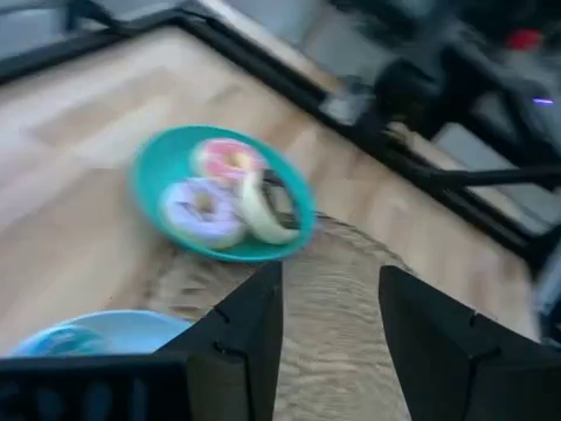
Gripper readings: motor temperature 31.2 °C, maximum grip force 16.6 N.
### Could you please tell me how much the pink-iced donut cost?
Can't tell from the photo.

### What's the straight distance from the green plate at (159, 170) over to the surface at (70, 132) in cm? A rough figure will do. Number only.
9

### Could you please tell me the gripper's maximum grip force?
The gripper's maximum grip force is 16.6 N.

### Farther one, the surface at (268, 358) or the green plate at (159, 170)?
green plate at (159, 170)

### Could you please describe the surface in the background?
It is a light brown surface with a wood-like look.

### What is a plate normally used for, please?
Holding or serving food.

